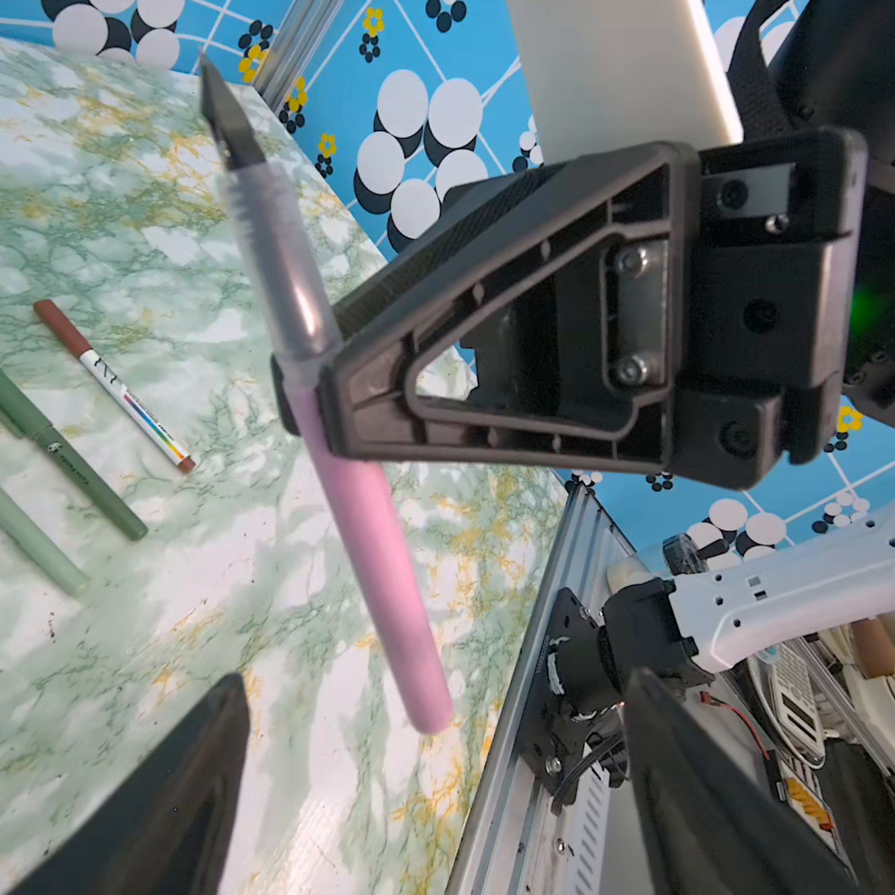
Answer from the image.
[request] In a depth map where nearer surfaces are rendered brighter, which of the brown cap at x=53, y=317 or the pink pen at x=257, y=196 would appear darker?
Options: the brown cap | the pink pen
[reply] the brown cap
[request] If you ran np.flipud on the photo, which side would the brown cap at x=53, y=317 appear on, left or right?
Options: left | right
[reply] left
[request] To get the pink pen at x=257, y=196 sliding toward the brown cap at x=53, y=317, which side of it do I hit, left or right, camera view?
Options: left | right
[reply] right
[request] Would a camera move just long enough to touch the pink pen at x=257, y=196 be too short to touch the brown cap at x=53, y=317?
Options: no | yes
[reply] yes
